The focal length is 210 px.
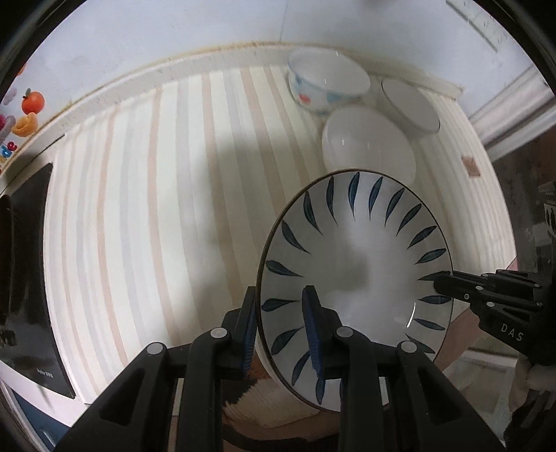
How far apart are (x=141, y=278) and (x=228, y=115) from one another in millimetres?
247

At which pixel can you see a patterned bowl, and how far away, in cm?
(327, 87), 22.6 cm

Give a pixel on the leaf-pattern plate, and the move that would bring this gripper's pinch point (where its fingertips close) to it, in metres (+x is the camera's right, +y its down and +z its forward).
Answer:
(354, 278), offset (0.067, 0.003, 0.046)

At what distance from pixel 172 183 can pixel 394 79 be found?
50.9cm

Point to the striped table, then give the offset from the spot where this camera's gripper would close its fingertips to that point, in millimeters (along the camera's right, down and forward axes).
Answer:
(139, 209), offset (-178, -69, 96)

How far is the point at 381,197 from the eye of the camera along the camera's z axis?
17.0 centimetres

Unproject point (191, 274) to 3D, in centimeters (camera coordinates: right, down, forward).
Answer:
(-10.0, 4.4, 22.3)

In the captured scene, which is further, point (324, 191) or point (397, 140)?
point (397, 140)

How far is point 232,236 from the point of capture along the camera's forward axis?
23.8 centimetres

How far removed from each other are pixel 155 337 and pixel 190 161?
0.736 feet

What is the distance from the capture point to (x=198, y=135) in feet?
0.828

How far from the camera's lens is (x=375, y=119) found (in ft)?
0.870

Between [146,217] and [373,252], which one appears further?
[146,217]

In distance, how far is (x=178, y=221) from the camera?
231mm

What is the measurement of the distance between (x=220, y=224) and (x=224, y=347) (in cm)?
18.3

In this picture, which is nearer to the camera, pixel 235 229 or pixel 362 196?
pixel 362 196

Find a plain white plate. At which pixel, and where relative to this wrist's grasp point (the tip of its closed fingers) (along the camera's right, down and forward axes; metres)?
(368, 146), offset (0.132, -0.167, 0.143)

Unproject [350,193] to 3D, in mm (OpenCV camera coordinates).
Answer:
(59, -35, 169)

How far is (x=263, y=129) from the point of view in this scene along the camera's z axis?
0.875ft

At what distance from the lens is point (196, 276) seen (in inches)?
8.81

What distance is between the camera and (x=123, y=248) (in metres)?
0.215

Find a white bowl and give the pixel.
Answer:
(410, 104)
